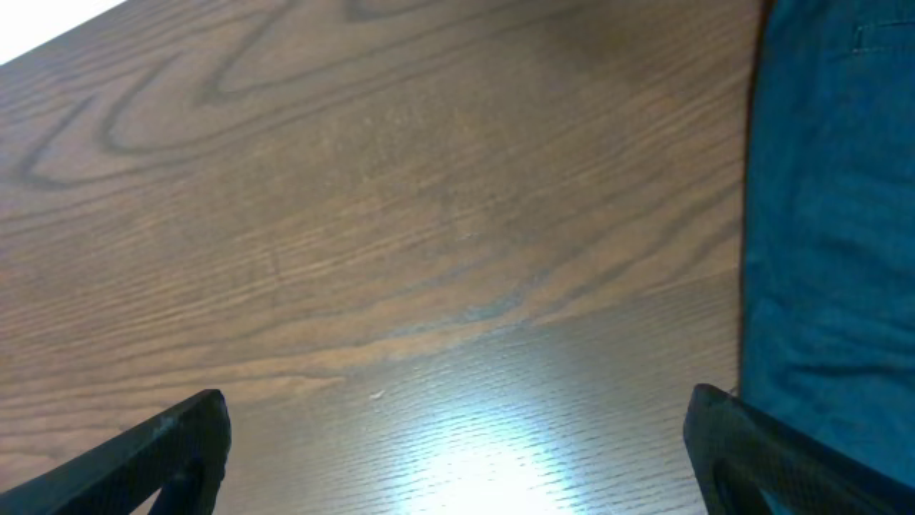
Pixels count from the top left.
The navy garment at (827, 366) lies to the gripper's right.
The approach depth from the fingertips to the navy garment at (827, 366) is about 5.6 inches.
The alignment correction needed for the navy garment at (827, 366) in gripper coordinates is 8.4 inches right and 3.8 inches down.
